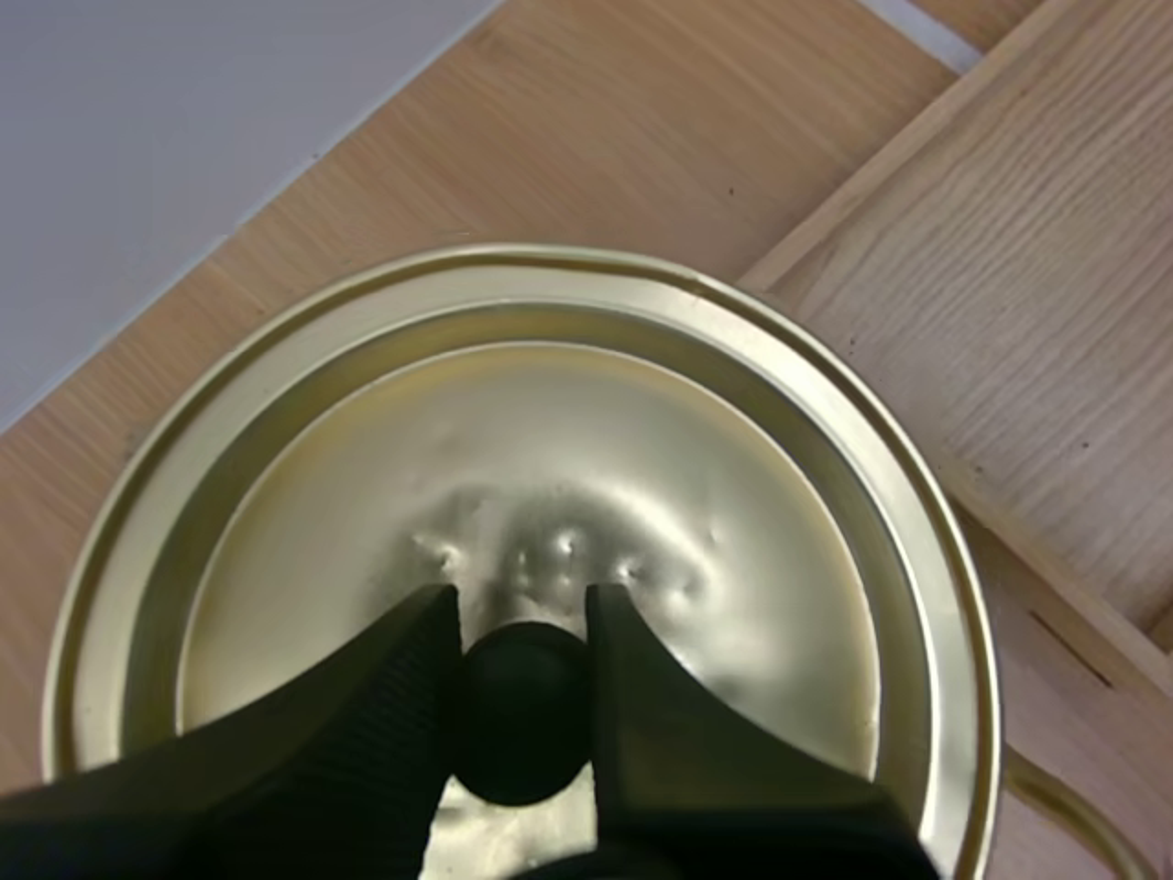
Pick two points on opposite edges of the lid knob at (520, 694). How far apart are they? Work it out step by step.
Actual size ≈ 2.9 cm
Edges: (520, 622), (520, 805)
Size in pixels = 805 − 622 = 183 px
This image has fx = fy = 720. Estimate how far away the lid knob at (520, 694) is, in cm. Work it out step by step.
Depth = focal length × actual size ÷ size in pixels = 720 × 2.9 ÷ 183 = 11.4 cm
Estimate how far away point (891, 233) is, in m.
0.228
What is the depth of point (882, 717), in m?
0.142
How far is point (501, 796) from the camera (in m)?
0.113
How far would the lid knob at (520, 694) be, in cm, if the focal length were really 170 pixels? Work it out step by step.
Depth = focal length × actual size ÷ size in pixels = 170 × 2.9 ÷ 183 = 2.7 cm
